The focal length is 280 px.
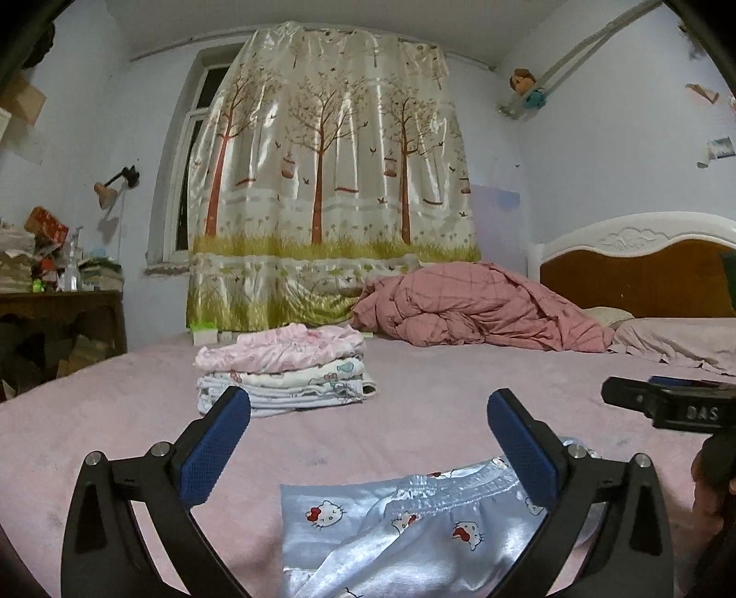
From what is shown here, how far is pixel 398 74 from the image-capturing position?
129.4 centimetres

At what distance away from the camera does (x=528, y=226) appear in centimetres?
156.1

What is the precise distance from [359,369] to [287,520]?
32.0 cm

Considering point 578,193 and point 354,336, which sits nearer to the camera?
point 354,336

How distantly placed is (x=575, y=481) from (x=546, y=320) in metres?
0.991

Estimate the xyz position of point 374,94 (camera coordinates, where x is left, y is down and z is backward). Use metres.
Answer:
(-0.044, -1.136, -1.198)

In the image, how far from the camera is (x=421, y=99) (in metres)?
1.398

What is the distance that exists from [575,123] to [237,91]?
6.268 feet

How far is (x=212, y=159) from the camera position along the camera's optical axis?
1.067 meters

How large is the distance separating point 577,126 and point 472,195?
33.25 inches

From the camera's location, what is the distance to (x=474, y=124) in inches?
57.82

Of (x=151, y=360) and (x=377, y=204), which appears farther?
(x=377, y=204)

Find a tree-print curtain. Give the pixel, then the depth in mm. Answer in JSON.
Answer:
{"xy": [331, 193], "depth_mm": 1268}

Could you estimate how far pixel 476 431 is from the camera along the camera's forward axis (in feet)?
1.161

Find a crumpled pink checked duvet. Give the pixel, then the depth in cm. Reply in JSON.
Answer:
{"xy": [478, 313], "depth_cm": 99.3}

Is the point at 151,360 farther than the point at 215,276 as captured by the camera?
No

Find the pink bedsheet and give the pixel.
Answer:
(115, 437)

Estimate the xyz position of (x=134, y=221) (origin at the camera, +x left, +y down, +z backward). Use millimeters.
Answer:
(1251, -462, -1093)

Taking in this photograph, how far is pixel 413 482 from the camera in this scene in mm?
227

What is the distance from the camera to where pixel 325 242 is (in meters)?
1.258
